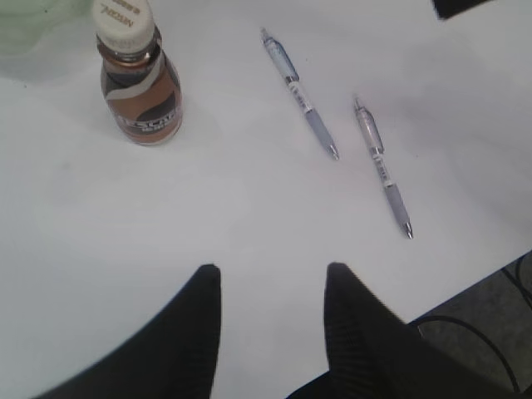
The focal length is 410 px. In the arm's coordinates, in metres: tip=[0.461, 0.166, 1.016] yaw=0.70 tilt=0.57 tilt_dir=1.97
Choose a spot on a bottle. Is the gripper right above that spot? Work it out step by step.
Bottle: at (141, 87)
Where the gripper would land: (217, 269)
Offset right in the picture ~ -0.061 m
Offset up in the picture ~ 0.123 m
Picture right, in the arm's axes = (cos(yaw), sin(yaw)) = (cos(0.70), sin(0.70)) = (0.765, 0.644)
Picture up, in the arm's axes = (-sin(yaw), cos(yaw)) = (-0.644, 0.765)
Move = offset right * picture right + offset up * picture up = -0.061 * (0.765, 0.644) + 0.123 * (-0.644, 0.765) = (-0.126, 0.055) m
New position = tip + move = (0.461, 0.166) + (-0.126, 0.055) = (0.335, 0.221) m
Distance to move = sqrt((-0.126)**2 + 0.055**2) = 0.137 m
Lined up (within 0.02 m)? 0.137 >= 0.02, so no
